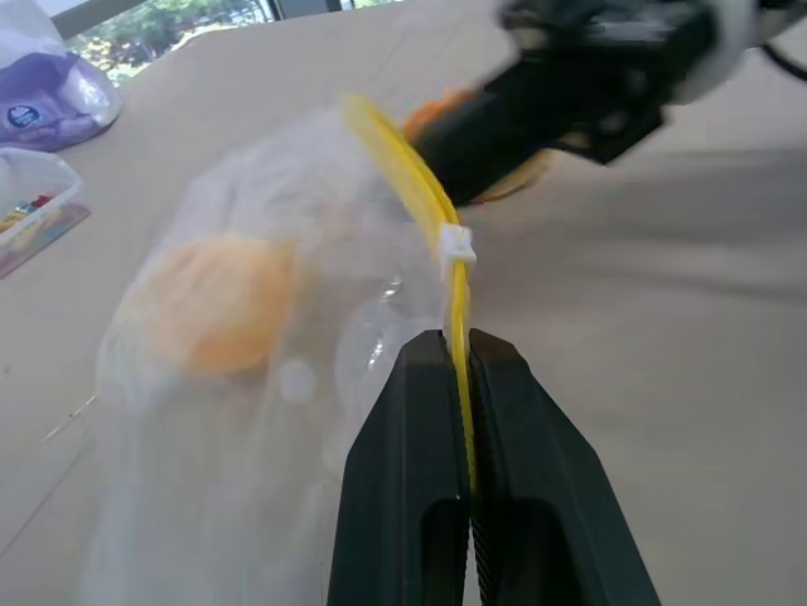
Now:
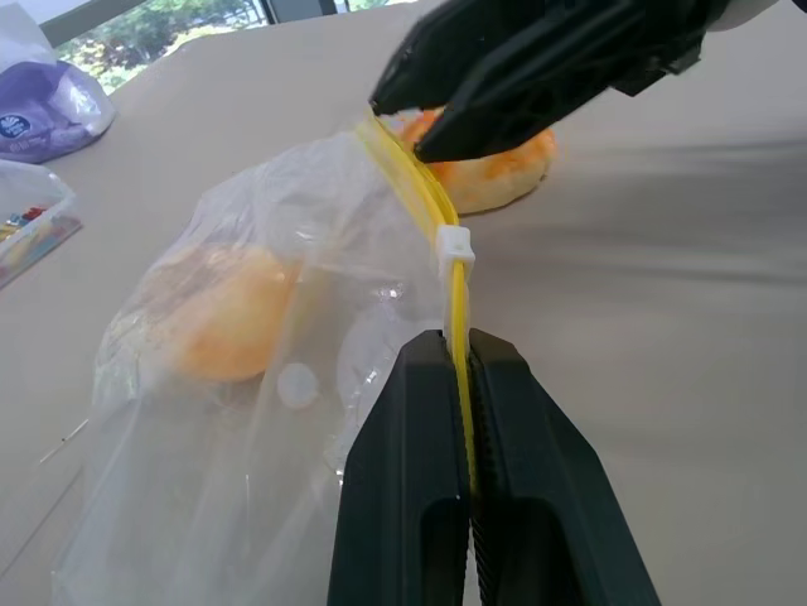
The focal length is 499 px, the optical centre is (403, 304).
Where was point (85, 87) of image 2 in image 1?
[93, 79]
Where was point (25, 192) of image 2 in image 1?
[34, 180]
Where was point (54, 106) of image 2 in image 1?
[63, 97]
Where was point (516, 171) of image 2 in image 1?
hidden
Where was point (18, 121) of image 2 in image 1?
[28, 111]
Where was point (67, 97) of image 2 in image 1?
[76, 88]
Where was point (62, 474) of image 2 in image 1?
[69, 446]
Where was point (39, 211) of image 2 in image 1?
[47, 198]
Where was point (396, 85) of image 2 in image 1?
moved
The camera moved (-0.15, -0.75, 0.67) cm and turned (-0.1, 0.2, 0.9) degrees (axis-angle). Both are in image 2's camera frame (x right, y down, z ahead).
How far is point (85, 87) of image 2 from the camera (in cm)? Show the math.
In image 1: (93, 79)
Lens distortion: small
Without the rotation = (93, 79) rotated by (0.1, -0.2, -0.9) degrees = (87, 82)
Parallax in y = 82 - 87 = -5 px, too small to triangulate
Estimated depth ~ 50.4 cm
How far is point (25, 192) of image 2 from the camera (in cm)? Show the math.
In image 1: (34, 180)
Lens distortion: small
Without the rotation = (34, 180) rotated by (0.1, -0.2, -0.9) degrees = (29, 185)
Parallax in y = 185 - 192 = -7 px, too small to triangulate
Estimated depth ~ 36.9 cm
